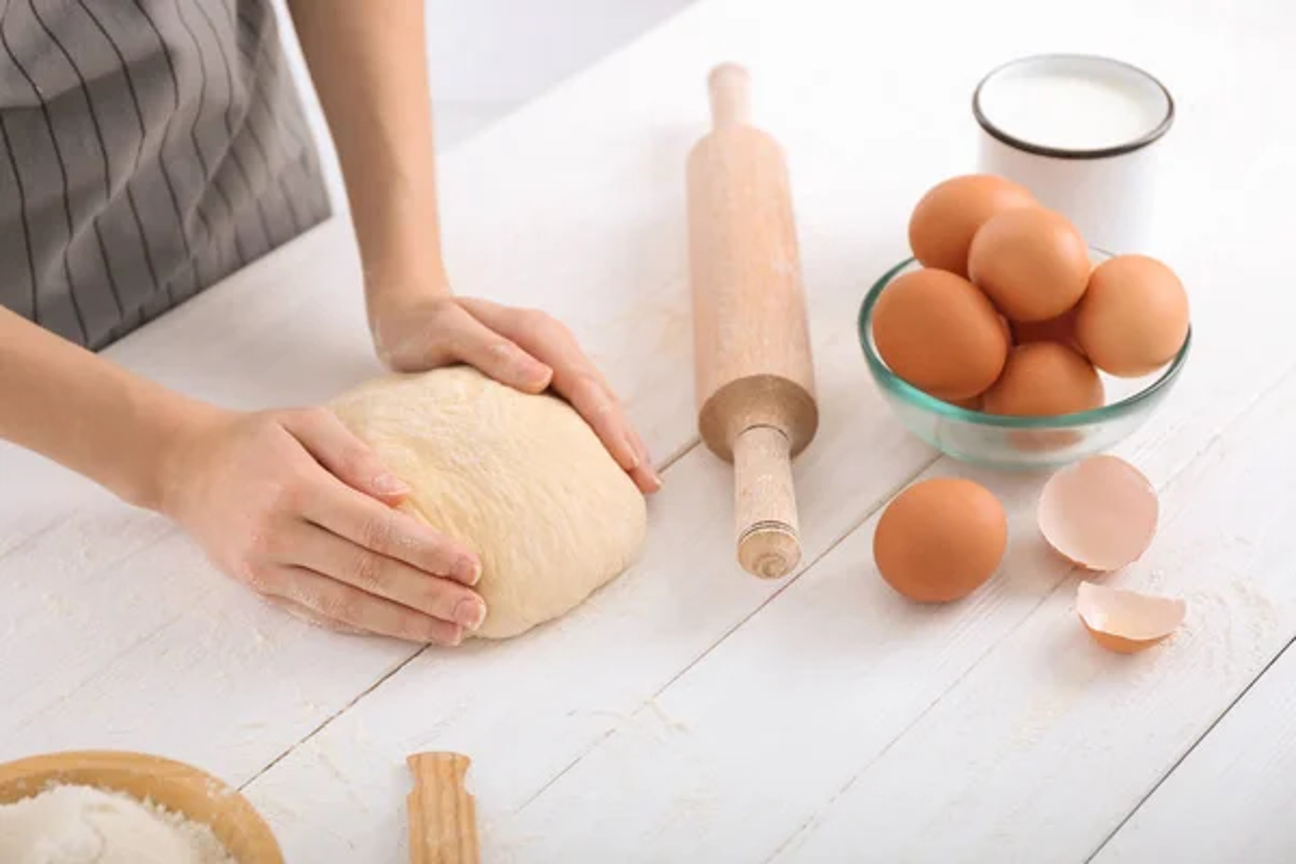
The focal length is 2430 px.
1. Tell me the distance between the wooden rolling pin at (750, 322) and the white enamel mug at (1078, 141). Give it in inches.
Approx. 7.2 in
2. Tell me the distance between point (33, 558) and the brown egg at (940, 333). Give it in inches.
Approx. 15.9 in
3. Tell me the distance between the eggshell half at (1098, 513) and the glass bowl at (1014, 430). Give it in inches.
Approx. 1.9 in
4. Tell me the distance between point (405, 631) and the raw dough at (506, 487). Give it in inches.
Approx. 2.9 in
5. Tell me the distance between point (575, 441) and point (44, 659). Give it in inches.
Approx. 9.5 in
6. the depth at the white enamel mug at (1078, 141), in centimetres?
Approx. 112.6 cm
